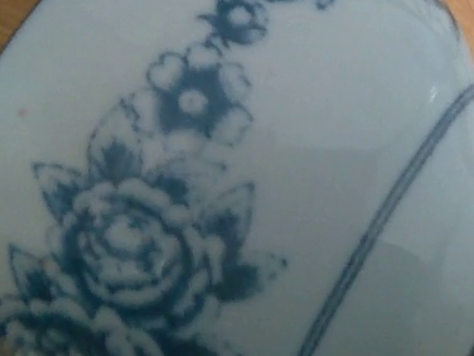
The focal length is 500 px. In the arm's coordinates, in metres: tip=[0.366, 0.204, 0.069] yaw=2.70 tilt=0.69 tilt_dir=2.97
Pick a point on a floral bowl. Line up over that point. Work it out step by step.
Floral bowl: at (219, 206)
Spot straight below the gripper: (231, 295)
Error right in the picture ≈ -0.020 m
Error up in the picture ≈ 0.034 m
Picture right, in the arm's axes = (cos(yaw), sin(yaw)) = (cos(2.70), sin(2.70)) = (-0.904, 0.427)
Picture up, in the arm's axes = (-sin(yaw), cos(yaw)) = (-0.427, -0.904)
Move = error right × picture right + error up × picture up = -0.020 × (-0.904, 0.427) + 0.034 × (-0.427, -0.904) = (0.004, -0.039) m
Goal = tip + move = (0.366, 0.204) + (0.004, -0.039) = (0.370, 0.165) m
Length of the move = √(0.004² + (-0.039)²) = 0.039 m
Lined up already (within 0.02 m)? 0.039 ≥ 0.02, so no
